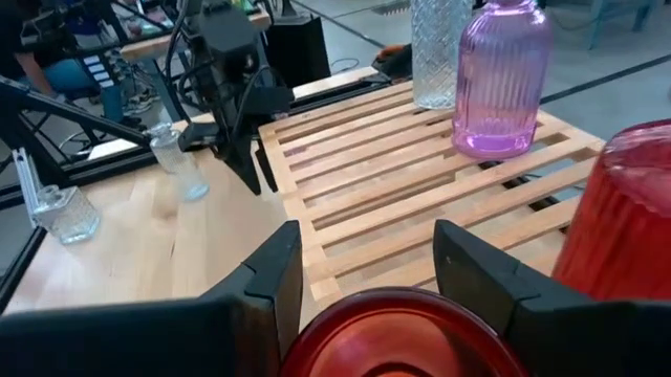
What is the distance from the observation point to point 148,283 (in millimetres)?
457

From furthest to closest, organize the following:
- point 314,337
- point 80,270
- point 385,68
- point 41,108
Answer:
point 385,68, point 41,108, point 80,270, point 314,337

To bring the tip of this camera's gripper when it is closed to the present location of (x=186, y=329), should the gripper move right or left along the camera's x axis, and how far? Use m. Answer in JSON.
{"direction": "left", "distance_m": 0.029}

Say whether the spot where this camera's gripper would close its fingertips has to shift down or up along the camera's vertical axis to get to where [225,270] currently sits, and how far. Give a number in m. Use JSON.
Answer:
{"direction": "down", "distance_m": 0.093}

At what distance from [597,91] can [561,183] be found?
264.8 cm

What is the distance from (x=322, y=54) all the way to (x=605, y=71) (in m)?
2.176

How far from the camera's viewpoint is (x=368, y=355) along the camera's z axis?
0.063 meters

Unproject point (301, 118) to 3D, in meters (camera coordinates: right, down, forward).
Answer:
(-0.038, -0.078, 0.392)

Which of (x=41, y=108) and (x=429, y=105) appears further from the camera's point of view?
(x=41, y=108)

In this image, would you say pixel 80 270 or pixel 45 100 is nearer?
pixel 80 270

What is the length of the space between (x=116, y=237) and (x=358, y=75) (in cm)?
65.8

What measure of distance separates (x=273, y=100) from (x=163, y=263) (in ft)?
0.924

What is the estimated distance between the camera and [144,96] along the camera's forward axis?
2.921m

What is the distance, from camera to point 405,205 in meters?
0.250

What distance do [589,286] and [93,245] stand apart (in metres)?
0.641

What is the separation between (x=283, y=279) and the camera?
0.078m

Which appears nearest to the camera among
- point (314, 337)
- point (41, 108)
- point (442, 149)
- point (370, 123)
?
point (314, 337)

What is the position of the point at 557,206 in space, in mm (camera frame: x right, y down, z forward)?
(148, 13, 224)

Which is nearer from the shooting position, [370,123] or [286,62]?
[370,123]

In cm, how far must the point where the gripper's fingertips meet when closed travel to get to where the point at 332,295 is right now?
10.2

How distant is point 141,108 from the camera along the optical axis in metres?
2.933

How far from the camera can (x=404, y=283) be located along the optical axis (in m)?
0.197

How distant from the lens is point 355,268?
8.44 inches

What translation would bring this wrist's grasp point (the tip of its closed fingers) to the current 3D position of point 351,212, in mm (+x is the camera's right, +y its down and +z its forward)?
(2, 1, 150)

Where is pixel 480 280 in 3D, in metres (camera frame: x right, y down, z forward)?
(0.031, 0.020, 0.071)

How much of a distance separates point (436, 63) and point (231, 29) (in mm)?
234

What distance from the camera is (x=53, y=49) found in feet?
5.631
